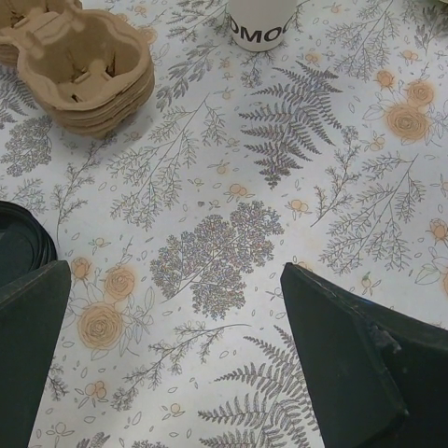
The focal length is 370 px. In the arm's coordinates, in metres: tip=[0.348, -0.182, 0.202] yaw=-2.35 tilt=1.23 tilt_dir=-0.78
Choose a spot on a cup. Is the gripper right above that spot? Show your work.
Cup: at (258, 21)
Spot straight below the gripper: (181, 320)
Offset right in the picture ≈ 0.076 m
Offset up in the picture ≈ 0.282 m
Picture right, in the arm's axes = (cos(yaw), sin(yaw)) = (cos(-2.35), sin(-2.35)) = (-0.703, -0.711)
Picture up, in the arm's axes = (-sin(yaw), cos(yaw)) = (0.711, -0.703)
Move = offset right × picture right + offset up × picture up = 0.076 × (-0.703, -0.711) + 0.282 × (0.711, -0.703) = (0.147, -0.252) m
New position = tip + move = (0.348, -0.182) + (0.147, -0.252) = (0.495, -0.434) m
Distance to move = √(0.147² + (-0.252)²) = 0.292 m
Lined up (within 0.02 m)? 0.292 ≥ 0.02, so no
